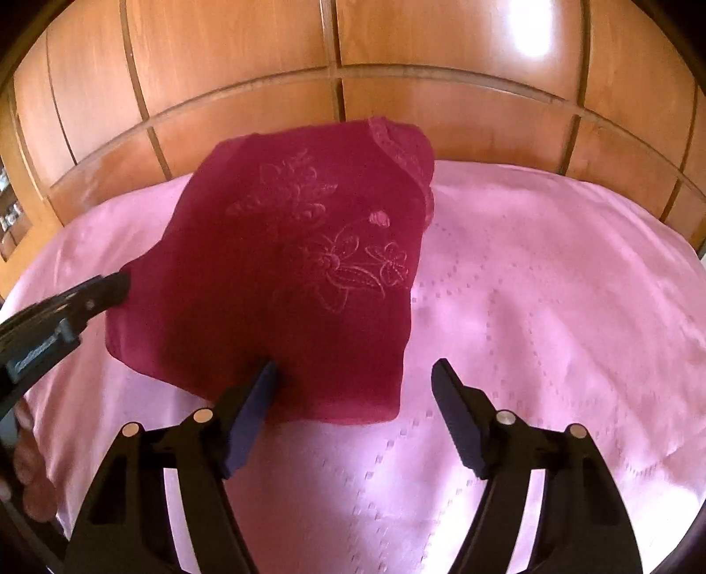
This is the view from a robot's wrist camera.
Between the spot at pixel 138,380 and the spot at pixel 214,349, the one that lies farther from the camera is the spot at pixel 138,380.
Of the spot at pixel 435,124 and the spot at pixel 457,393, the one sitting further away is the spot at pixel 435,124.
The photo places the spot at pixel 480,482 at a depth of 0.11 metres.
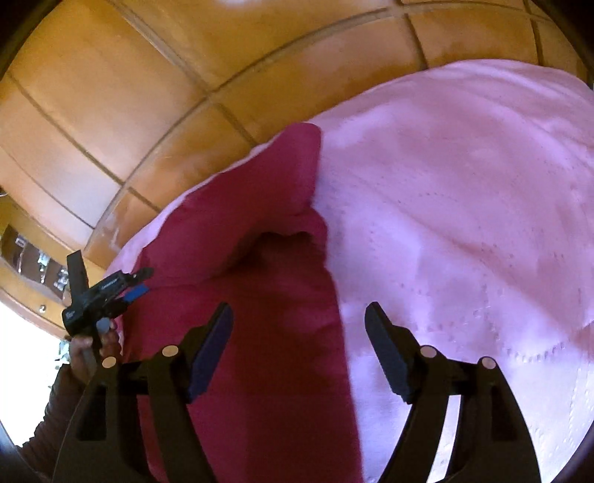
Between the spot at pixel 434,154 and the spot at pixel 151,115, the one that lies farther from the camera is the spot at pixel 151,115.
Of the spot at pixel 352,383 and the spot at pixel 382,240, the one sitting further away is the spot at pixel 382,240.
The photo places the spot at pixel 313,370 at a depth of 0.15 metres.
